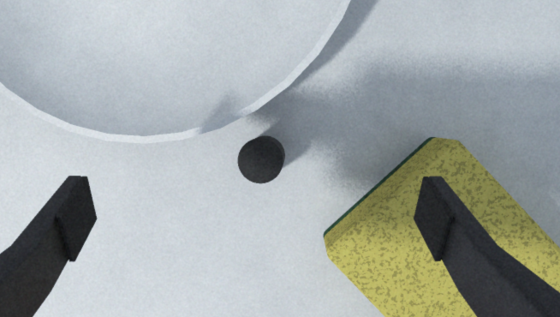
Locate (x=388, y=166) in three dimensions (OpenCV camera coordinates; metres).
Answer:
(0.052, 0.004, 0.216)

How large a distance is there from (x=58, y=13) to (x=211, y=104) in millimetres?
90

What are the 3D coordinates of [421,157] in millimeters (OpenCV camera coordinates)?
(61, 0, 194)

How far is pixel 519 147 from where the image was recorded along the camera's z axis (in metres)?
0.212

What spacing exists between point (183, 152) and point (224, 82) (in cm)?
4.5

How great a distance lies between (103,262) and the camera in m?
0.226

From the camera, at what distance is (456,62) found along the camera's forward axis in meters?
0.210

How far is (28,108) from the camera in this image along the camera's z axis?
180 millimetres

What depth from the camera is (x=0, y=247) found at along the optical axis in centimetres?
22.8

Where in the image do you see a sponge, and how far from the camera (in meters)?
(425,285), 0.187 meters

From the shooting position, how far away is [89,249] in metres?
0.226

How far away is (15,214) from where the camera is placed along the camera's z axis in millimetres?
226

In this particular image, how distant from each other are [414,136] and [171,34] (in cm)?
12.6

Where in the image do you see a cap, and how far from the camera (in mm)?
[261,159], 189 mm

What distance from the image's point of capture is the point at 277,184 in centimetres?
21.9
